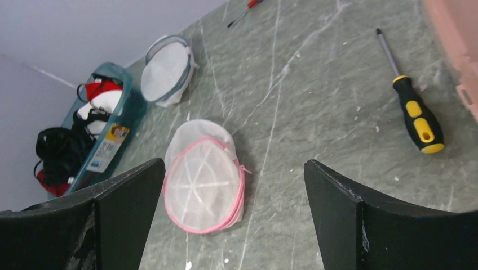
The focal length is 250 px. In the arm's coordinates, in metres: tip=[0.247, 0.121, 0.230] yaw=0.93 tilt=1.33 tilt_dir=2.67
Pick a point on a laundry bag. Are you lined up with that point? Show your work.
Laundry bag: pixel (203, 189)
Going straight down, the gripper lands at: (335, 204)
Error right in the image: about -0.186 m
Error up in the image: about 0.030 m
Image right, in the arm's axes = (cos(yaw), sin(yaw)) = (cos(0.93), sin(0.93)) = (0.598, 0.802)
Image up, in the arm's axes = (-sin(yaw), cos(yaw)) = (-0.802, 0.598)
Move = error right * image right + error up * image up = -0.186 * (0.598, 0.802) + 0.030 * (-0.802, 0.598) = (-0.135, -0.131) m
New position = tip + move = (0.247, 0.121) + (-0.135, -0.131) = (0.112, -0.010) m
Length of the move = sqrt((-0.135)^2 + (-0.131)^2) = 0.188 m
Lined up (within 0.02 m)? 0.188 >= 0.02, so no
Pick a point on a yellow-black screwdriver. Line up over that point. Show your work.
Yellow-black screwdriver: pixel (422, 125)
Going straight down, the gripper lands at: (335, 204)
Error right in the image: about 0.114 m
Error up in the image: about 0.073 m
Image right, in the arm's axes = (cos(yaw), sin(yaw)) = (cos(0.93), sin(0.93)) = (0.598, 0.802)
Image up, in the arm's axes = (-sin(yaw), cos(yaw)) = (-0.802, 0.598)
Move = error right * image right + error up * image up = 0.114 * (0.598, 0.802) + 0.073 * (-0.802, 0.598) = (0.010, 0.135) m
New position = tip + move = (0.247, 0.121) + (0.010, 0.135) = (0.257, 0.256) m
Length of the move = sqrt(0.010^2 + 0.135^2) = 0.135 m
Lined up already (within 0.02 m)? 0.135 >= 0.02, so no
